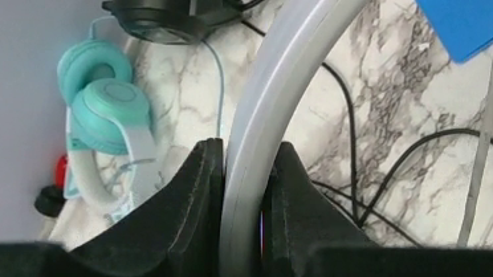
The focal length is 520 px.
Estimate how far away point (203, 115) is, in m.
0.53
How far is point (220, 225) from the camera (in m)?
0.11
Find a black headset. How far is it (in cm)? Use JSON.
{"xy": [163, 3], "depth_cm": 46.8}
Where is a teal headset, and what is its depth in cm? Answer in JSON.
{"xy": [106, 121], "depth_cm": 52.1}
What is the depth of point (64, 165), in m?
0.65
